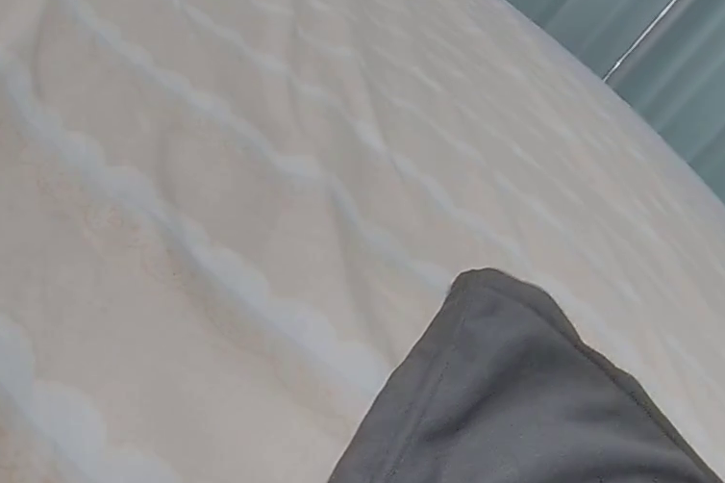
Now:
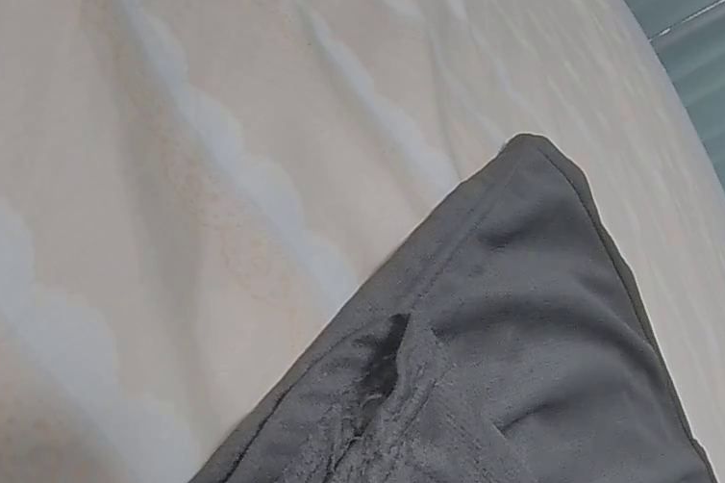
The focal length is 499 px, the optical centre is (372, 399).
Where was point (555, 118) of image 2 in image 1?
[511, 220]
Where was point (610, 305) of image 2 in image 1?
[618, 430]
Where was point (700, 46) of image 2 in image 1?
[654, 68]
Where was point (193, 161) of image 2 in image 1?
[48, 482]
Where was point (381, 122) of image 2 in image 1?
[280, 333]
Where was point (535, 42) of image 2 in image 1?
[473, 140]
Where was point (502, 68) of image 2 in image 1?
[436, 189]
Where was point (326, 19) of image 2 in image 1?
[201, 225]
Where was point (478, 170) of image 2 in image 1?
[415, 343]
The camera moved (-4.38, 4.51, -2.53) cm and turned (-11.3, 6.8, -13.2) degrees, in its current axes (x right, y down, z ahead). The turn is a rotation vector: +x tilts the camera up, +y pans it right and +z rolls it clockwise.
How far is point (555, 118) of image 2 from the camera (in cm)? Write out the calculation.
Same point in image 1: (511, 220)
Lens distortion: too large to triangulate
Depth by eye ≈ 31.2 cm
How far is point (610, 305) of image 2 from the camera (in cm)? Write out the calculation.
Same point in image 1: (618, 430)
Lens distortion: too large to triangulate
Depth by eye ≈ 25.3 cm
